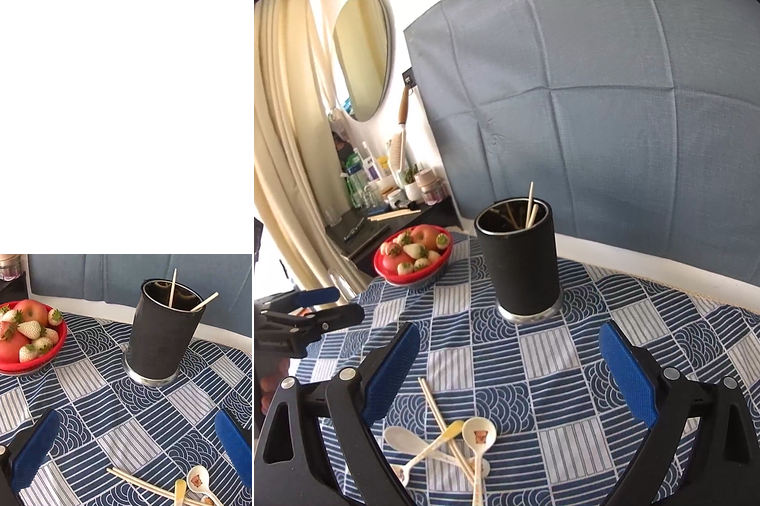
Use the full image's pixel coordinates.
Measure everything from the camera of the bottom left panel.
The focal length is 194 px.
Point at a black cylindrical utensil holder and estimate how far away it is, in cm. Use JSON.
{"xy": [162, 336], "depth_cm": 28.2}
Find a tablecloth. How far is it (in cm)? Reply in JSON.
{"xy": [121, 418], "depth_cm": 29.8}
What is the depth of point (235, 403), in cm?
35.7
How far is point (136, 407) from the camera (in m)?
0.317
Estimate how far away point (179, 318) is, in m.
0.256
